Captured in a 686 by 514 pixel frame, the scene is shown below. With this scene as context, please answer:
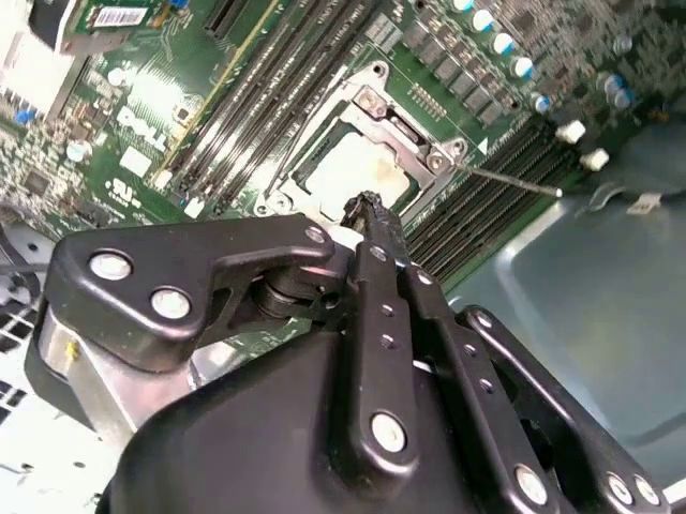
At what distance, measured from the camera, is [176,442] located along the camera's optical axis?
5.6cm

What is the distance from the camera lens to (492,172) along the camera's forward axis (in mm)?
224

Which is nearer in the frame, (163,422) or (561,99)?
(163,422)

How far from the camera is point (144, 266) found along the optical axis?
0.075m

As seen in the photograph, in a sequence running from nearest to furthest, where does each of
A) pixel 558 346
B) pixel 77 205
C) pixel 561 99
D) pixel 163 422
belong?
pixel 163 422 → pixel 558 346 → pixel 561 99 → pixel 77 205

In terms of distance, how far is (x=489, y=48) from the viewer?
19.5cm

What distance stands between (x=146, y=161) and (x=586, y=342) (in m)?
0.227

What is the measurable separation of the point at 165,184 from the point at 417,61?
136mm

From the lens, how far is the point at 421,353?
0.344 feet

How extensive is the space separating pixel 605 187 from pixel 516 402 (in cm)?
15.2

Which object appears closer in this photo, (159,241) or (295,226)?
(159,241)

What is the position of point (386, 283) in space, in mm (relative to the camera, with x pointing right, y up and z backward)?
(11, -8, -109)

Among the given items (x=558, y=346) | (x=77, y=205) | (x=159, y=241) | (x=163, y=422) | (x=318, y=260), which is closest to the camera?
(x=163, y=422)

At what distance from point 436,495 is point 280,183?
18.1 cm

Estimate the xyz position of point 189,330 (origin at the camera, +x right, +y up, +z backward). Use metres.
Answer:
(-0.025, -0.013, -0.069)

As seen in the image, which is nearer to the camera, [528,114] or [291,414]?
[291,414]

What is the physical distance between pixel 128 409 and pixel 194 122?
175mm

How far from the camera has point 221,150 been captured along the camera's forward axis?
216 millimetres

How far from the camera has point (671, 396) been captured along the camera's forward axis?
0.136m

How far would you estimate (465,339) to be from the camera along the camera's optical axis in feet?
0.332

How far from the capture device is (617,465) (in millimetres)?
89

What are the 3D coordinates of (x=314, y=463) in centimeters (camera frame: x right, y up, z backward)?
(-0.4, -3.1, -6.3)

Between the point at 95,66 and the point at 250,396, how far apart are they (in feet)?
0.658
